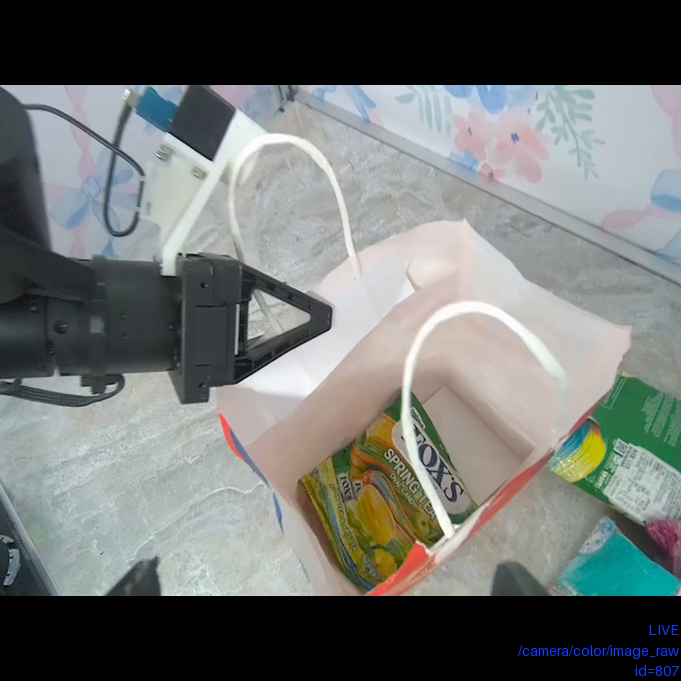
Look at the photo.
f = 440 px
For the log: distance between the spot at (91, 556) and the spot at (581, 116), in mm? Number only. 727
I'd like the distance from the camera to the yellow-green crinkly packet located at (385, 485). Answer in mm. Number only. 431
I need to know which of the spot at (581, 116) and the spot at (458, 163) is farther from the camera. spot at (458, 163)
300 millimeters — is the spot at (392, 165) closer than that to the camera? no
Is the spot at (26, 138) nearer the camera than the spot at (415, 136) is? yes
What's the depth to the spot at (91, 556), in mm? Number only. 489
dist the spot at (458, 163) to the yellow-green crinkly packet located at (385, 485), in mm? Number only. 473
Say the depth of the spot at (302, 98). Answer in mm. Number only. 804
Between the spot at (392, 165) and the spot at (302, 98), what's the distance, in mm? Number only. 252
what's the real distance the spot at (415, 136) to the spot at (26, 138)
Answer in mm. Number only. 647
